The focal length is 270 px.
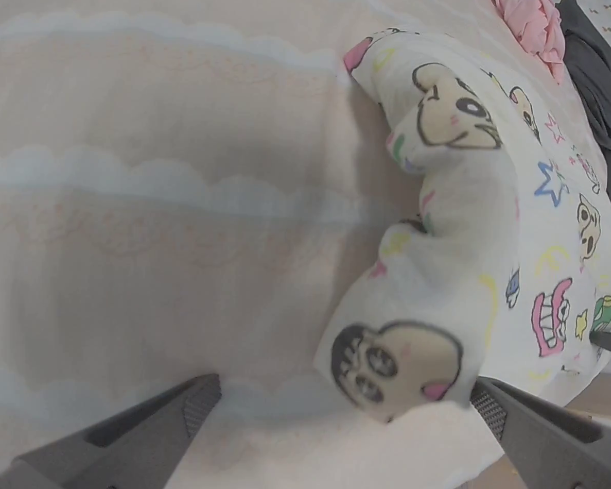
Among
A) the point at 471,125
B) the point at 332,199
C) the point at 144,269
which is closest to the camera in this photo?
the point at 471,125

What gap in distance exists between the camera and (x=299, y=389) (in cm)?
9.1

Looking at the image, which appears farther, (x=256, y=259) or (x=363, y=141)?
(x=363, y=141)

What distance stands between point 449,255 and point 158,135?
0.341 ft

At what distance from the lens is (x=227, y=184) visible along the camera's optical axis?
9.5cm

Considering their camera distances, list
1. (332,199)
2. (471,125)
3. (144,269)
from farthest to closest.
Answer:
(332,199) → (144,269) → (471,125)

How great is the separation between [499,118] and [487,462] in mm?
206

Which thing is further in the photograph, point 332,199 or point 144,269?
point 332,199

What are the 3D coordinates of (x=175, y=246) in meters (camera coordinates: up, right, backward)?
(-0.001, -0.044, -0.086)

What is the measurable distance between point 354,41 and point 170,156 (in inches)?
4.71

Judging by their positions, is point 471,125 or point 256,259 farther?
point 256,259

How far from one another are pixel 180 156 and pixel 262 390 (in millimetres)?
87

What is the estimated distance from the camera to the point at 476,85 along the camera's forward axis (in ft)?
0.270

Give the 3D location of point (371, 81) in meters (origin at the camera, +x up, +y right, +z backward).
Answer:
(0.074, 0.028, -0.106)

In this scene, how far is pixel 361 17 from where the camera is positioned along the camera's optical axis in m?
0.136

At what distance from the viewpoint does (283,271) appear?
0.318 ft

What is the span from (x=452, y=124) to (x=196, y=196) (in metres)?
0.085

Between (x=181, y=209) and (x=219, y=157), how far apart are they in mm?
24

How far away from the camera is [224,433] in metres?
0.081

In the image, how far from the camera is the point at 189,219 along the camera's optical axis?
89 mm

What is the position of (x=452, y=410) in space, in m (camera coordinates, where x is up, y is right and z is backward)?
(-0.088, 0.075, -0.112)

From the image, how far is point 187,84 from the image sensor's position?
0.095 meters

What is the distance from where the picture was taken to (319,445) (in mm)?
90
